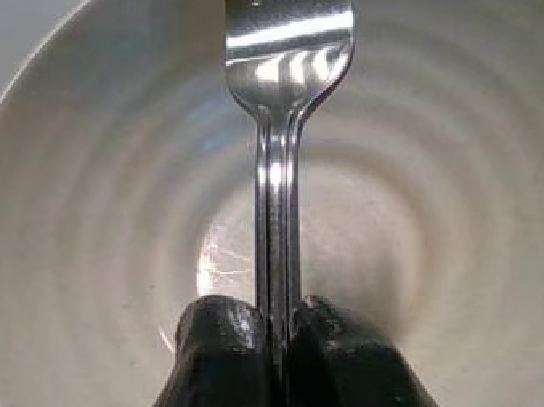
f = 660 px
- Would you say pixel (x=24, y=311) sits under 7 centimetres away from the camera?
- no
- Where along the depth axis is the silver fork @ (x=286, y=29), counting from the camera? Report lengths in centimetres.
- That's 13.8 centimetres.
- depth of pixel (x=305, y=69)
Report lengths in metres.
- Close to 0.134 metres.
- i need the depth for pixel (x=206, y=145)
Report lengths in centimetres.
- About 18.8 centimetres from the camera.
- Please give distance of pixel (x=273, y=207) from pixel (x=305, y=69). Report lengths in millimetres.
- That's roughly 35 millimetres.
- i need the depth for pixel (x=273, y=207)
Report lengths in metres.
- It's 0.113 metres away.
